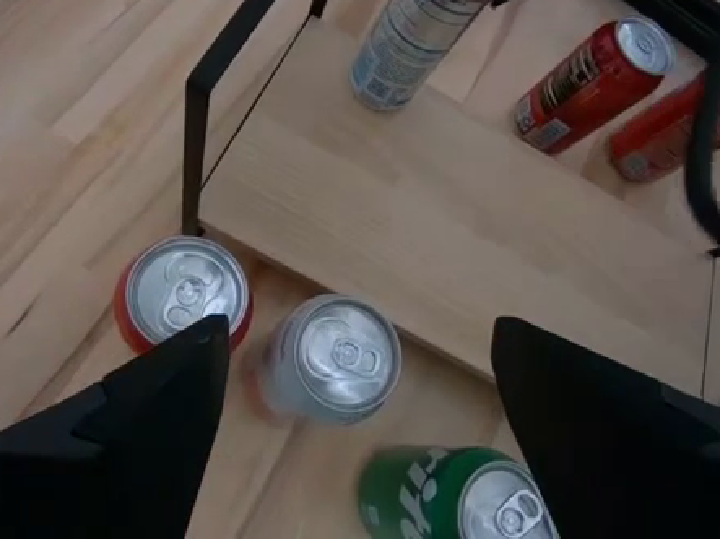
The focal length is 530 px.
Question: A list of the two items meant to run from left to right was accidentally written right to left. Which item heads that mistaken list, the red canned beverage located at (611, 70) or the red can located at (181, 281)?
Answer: The red canned beverage

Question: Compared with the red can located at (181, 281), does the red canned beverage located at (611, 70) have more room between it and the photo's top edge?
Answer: No

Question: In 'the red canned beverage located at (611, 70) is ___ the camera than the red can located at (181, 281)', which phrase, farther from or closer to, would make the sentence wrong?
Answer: Closer to

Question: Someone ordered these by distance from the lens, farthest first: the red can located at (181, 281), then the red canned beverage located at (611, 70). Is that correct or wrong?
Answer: Wrong

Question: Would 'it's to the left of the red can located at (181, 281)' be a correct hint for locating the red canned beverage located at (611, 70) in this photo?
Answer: No

